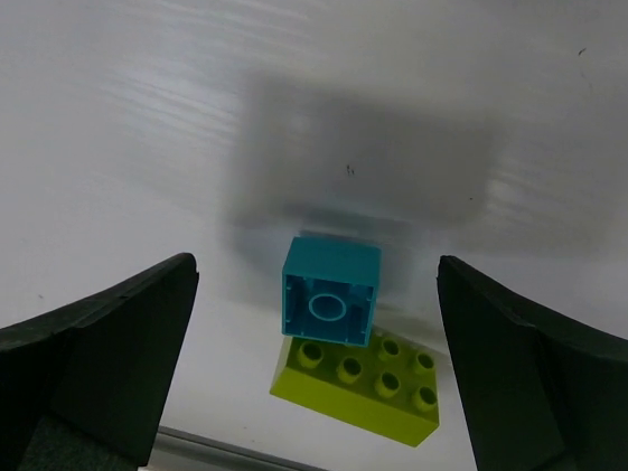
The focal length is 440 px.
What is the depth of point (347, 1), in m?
0.117
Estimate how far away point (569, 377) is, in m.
0.066
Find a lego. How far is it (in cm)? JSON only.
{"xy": [378, 387], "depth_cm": 16.2}
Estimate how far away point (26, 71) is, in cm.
14.0
